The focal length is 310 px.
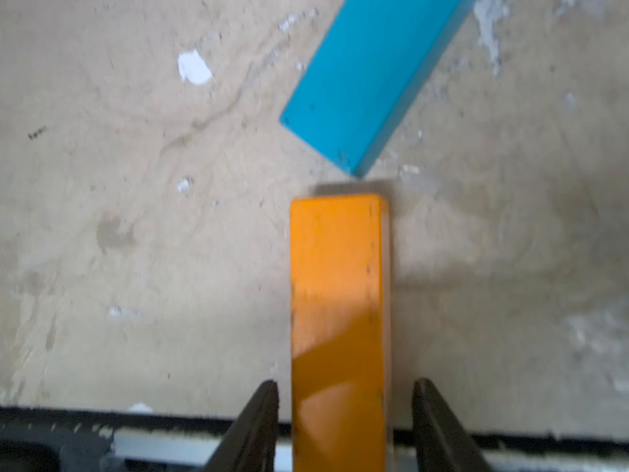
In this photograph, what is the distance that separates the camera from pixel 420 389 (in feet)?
0.288

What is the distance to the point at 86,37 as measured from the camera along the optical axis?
0.487 ft

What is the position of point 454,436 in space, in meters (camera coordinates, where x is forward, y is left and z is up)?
(0.071, -0.032, -0.042)

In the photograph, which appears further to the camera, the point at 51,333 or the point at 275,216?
the point at 51,333

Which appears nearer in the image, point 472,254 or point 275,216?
point 472,254

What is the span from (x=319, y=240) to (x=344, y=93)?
40mm

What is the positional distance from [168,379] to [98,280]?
53 mm

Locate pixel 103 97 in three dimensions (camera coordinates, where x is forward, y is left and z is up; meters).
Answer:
(0.146, 0.092, 0.057)

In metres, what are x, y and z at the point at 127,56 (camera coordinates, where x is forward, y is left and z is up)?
(0.140, 0.079, 0.072)

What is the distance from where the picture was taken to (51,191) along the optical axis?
0.160 meters

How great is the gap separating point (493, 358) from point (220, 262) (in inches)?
3.85

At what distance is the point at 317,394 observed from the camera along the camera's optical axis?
3.60 inches

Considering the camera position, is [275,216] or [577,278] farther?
[275,216]

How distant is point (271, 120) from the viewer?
11.5 cm

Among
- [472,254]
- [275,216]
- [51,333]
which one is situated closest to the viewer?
[472,254]

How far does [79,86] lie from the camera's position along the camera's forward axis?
151mm

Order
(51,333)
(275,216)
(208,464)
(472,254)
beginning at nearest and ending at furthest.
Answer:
(208,464)
(472,254)
(275,216)
(51,333)

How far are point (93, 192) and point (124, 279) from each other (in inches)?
1.57

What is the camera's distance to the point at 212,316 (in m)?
0.128

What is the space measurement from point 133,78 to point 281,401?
0.136 meters

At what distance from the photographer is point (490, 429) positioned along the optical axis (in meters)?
0.092

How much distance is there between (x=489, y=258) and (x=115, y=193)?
14.9 cm

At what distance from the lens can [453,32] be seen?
8.6cm
